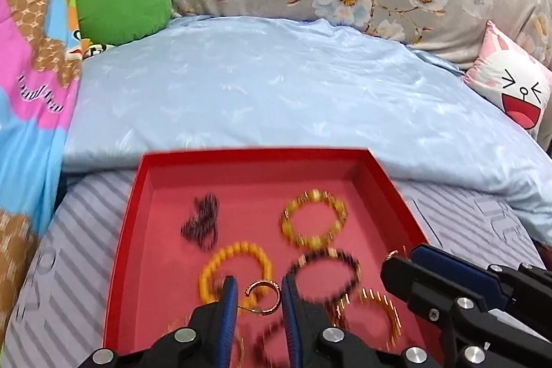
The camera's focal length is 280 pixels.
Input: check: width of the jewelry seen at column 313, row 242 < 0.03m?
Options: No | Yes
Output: No
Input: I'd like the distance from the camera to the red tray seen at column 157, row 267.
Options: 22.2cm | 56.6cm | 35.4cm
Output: 22.2cm
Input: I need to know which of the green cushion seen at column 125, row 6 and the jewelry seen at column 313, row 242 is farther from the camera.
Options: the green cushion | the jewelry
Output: the green cushion
